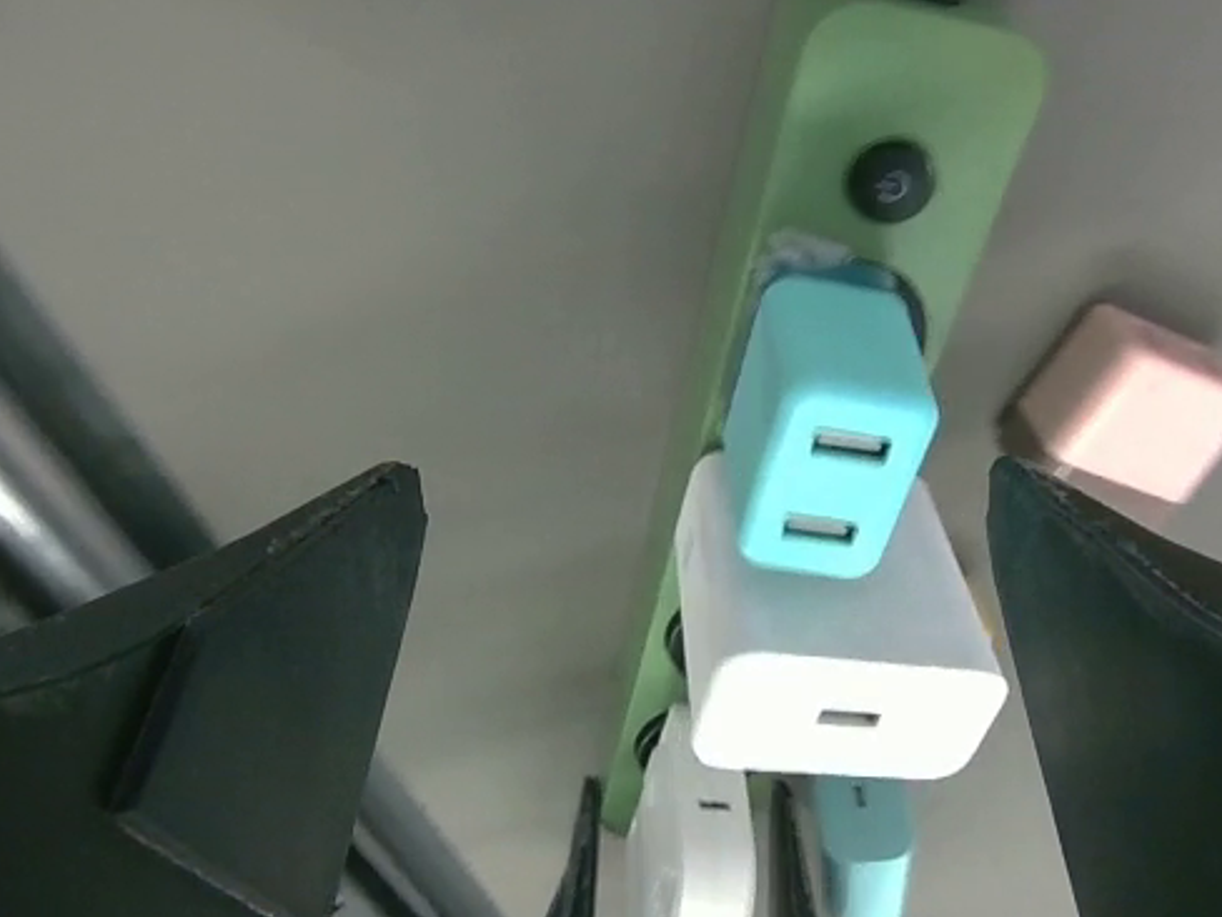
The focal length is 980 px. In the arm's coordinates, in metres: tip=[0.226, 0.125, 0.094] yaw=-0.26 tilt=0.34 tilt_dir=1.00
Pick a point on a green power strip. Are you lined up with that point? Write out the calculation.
Green power strip: at (885, 231)
Spot straight below the gripper: (663, 253)
Error right in the image ≈ 0.040 m
Error up in the image ≈ 0.018 m
Image right, in the arm's axes = (cos(yaw), sin(yaw)) = (cos(-0.26), sin(-0.26)) = (0.966, -0.257)
Image up, in the arm's axes = (-sin(yaw), cos(yaw)) = (0.257, 0.966)
Move = error right × image right + error up × image up = 0.040 × (0.966, -0.257) + 0.018 × (0.257, 0.966) = (0.043, 0.007) m
New position = tip + move = (0.226, 0.125) + (0.043, 0.007) = (0.269, 0.132) m
Length of the move = √(0.043² + 0.007²) = 0.044 m
Lined up (within 0.02 m)? 0.044 ≥ 0.02, so no
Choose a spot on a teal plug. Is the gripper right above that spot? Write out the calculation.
Teal plug: at (827, 429)
Spot straight below the gripper: (663, 253)
Error right in the image ≈ 0.021 m
Error up in the image ≈ 0.003 m
Image right, in the arm's axes = (cos(yaw), sin(yaw)) = (cos(-0.26), sin(-0.26)) = (0.966, -0.257)
Image up, in the arm's axes = (-sin(yaw), cos(yaw)) = (0.257, 0.966)
Move = error right × image right + error up × image up = 0.021 × (0.966, -0.257) + 0.003 × (0.257, 0.966) = (0.021, -0.002) m
New position = tip + move = (0.226, 0.125) + (0.021, -0.002) = (0.247, 0.123) m
Length of the move = √(0.021² + (-0.002)²) = 0.021 m
Lined up (within 0.02 m)? 0.021 ≥ 0.02, so no
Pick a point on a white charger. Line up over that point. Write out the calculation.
White charger: at (845, 665)
Spot straight below the gripper: (663, 253)
Error right in the image ≈ 0.023 m
Error up in the image ≈ -0.037 m
Image right, in the arm's axes = (cos(yaw), sin(yaw)) = (cos(-0.26), sin(-0.26)) = (0.966, -0.257)
Image up, in the arm's axes = (-sin(yaw), cos(yaw)) = (0.257, 0.966)
Move = error right × image right + error up × image up = 0.023 × (0.966, -0.257) + (-0.037) × (0.257, 0.966) = (0.013, -0.042) m
New position = tip + move = (0.226, 0.125) + (0.013, -0.042) = (0.239, 0.083) m
Length of the move = √(0.013² + (-0.042)²) = 0.044 m
Lined up before the move (within 0.02 m)? 0.044 ≥ 0.02, so no
